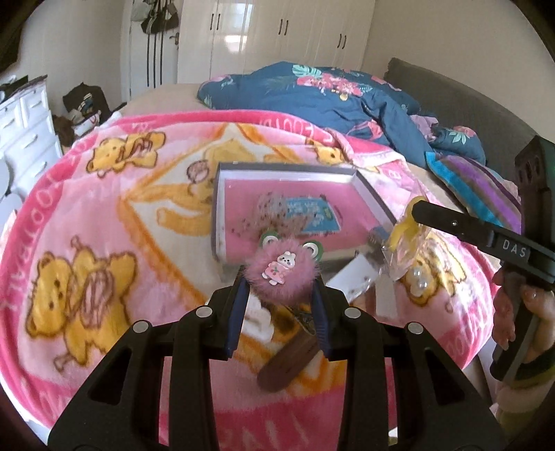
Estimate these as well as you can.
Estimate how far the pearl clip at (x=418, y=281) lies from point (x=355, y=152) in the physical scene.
They're about 42 cm apart.
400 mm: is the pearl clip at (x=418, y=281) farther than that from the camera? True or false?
False
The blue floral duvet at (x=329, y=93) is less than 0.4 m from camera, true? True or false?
False
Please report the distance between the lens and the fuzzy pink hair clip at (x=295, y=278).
The fuzzy pink hair clip at (x=295, y=278) sits about 10 cm away.
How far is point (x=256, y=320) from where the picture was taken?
I'd say 20 cm.
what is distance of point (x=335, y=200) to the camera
Its depth is about 41 cm.
